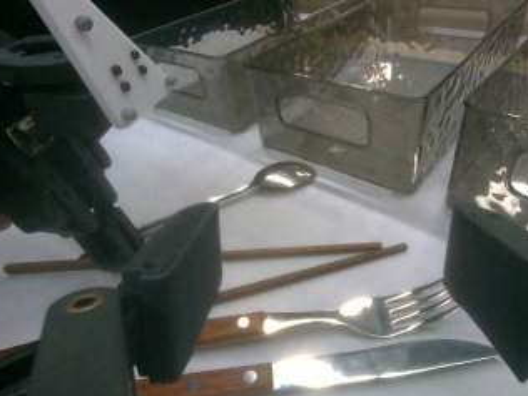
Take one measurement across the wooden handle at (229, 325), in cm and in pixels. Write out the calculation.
Real span ≈ 1.3 cm
Edge pixels: (228, 316), (232, 342)
Span in the image = √((232 − 228)² + (342 − 316)²) = 26 px
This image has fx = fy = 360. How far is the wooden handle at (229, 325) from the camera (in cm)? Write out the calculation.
Distance = focal length × real span ÷ span in the image = 360 × 1.3 ÷ 26 = 18.0 cm
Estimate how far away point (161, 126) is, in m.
0.391
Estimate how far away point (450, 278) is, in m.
0.102
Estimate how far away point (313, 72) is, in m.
0.376
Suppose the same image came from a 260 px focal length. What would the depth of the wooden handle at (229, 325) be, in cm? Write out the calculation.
Distance = focal length × real span ÷ span in the image = 260 × 1.3 ÷ 26 = 13.0 cm
